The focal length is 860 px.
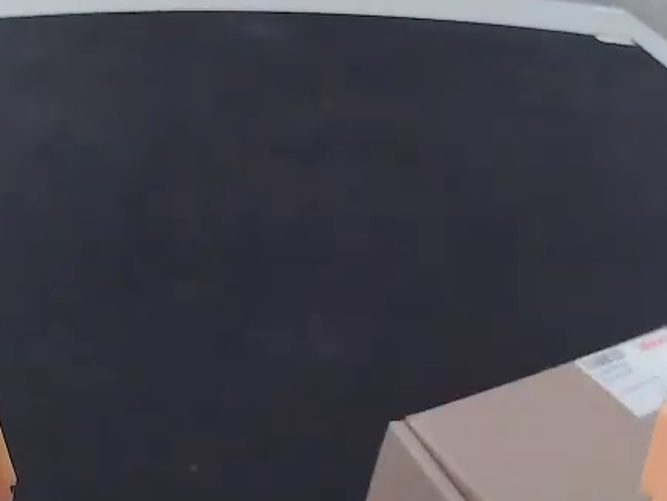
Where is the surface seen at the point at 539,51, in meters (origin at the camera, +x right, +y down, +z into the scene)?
(0.255, -0.248, 1.003)

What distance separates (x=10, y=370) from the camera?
17.05 inches

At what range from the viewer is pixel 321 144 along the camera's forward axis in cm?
69.9

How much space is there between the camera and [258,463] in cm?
41.4

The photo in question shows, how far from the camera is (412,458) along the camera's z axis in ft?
1.045

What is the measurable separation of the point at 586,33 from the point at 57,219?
2.739 ft

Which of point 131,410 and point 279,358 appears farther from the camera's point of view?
point 279,358

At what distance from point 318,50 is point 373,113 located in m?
0.147

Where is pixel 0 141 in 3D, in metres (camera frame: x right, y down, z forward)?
(-0.265, -0.089, 0.627)

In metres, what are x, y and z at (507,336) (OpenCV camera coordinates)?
(0.111, 0.054, 0.531)

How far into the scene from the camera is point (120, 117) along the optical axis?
0.685 metres

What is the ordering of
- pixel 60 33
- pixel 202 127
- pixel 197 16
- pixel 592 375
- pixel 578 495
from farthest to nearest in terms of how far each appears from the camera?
pixel 197 16, pixel 60 33, pixel 202 127, pixel 592 375, pixel 578 495

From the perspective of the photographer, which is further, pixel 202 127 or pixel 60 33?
pixel 60 33

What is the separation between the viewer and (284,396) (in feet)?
1.494

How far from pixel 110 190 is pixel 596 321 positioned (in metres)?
0.355

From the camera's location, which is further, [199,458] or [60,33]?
[60,33]

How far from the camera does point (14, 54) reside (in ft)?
2.507

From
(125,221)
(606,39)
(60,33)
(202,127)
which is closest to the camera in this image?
(125,221)

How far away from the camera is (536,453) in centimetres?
32.1

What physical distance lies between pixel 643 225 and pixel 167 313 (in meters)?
0.413

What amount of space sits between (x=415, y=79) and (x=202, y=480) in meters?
0.555

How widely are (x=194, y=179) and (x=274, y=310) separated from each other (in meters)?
0.154

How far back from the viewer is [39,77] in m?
0.731
